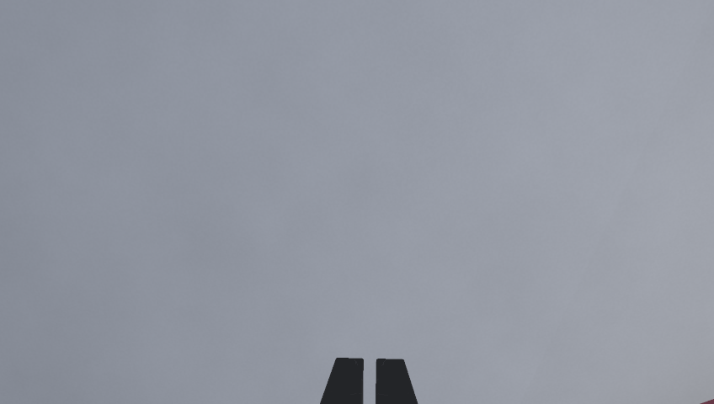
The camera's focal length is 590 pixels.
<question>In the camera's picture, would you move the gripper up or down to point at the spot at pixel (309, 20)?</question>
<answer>Up.</answer>
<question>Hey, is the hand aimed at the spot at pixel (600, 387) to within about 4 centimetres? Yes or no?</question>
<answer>No.</answer>
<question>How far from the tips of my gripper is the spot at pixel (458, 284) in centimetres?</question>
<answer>8.8 centimetres.</answer>
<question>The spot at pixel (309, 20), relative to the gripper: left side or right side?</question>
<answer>Left.</answer>
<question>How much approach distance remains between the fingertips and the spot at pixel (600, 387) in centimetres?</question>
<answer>8.4 centimetres.</answer>
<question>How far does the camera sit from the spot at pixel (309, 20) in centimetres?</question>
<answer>16.5 centimetres.</answer>
